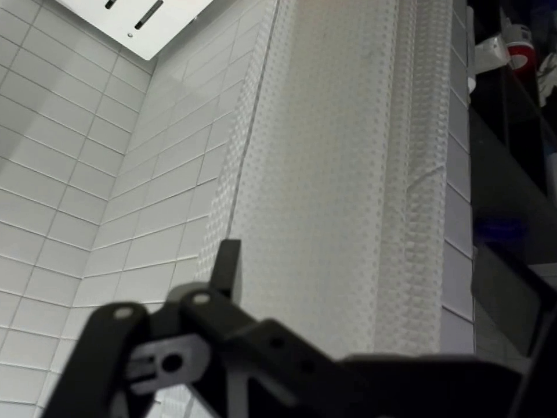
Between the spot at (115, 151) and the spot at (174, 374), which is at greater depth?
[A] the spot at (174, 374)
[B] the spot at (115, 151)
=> B
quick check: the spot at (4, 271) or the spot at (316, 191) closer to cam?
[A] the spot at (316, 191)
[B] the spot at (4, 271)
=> A
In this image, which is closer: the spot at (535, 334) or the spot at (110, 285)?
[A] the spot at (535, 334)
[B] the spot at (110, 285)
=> A
